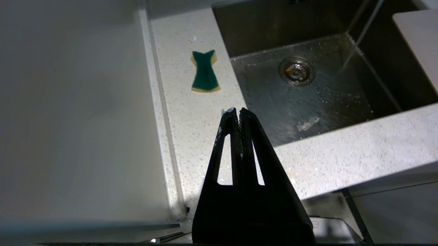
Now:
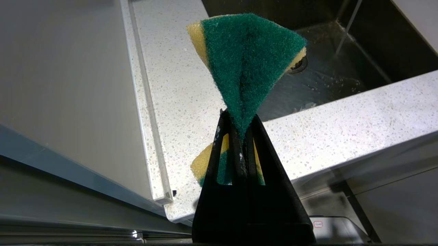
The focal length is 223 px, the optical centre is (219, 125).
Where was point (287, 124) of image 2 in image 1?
[289, 151]
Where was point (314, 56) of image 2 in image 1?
[322, 69]
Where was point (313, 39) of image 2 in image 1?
[322, 50]
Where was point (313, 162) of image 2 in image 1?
[309, 189]
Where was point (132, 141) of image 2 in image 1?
[156, 170]
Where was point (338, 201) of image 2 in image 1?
[336, 201]
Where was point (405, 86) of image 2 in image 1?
[400, 119]
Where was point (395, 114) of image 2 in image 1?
[387, 147]
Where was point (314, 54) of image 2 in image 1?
[322, 66]
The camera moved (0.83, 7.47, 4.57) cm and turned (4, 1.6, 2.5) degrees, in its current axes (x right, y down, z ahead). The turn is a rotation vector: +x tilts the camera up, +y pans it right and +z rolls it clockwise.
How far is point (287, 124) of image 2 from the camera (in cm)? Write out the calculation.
Match in image 1: (289, 151)
Lens distortion: small
Without the rotation = (289, 151) rotated by (-4, -1.6, -2.5) degrees = (284, 164)
Parallax in y = 164 - 124 = 40 px
Pixels from centre = 164 - 125 = 39 px
Depth = (focal length × move down - pixels from centre × move ahead) / parallax = (223 × 7.47 - 39 × 4.57) / 40 = (1665.81 - 178.23) / 40 = 1487.58 / 40 = 37.2 cm
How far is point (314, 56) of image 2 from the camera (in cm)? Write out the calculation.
Match in image 1: (322, 69)
Lens distortion: small
Without the rotation = (322, 69) rotated by (-4, -1.6, -2.5) degrees = (311, 82)
Parallax in y = 82 - 56 = 26 px
Pixels from centre = 82 - 125 = -43 px
Depth = (focal length × move down - pixels from centre × move ahead) / parallax = (223 × 7.47 - (-43) × 4.57) / 26 = (1665.81 - (-196.51)) / 26 = 1862.32 / 26 = 71.6 cm
